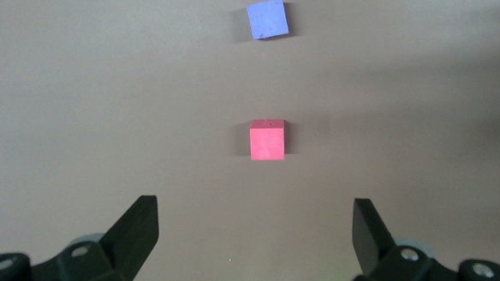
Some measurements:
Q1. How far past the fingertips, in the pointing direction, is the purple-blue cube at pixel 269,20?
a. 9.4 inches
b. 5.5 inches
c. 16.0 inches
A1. c

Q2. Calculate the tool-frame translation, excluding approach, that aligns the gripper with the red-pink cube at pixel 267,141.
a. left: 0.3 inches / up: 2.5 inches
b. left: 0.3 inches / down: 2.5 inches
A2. b

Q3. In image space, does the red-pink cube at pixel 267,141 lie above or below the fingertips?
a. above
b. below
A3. a

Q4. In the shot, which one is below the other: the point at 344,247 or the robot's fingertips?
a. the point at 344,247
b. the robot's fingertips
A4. a

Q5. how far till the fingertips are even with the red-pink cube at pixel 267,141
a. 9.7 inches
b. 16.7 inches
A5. b

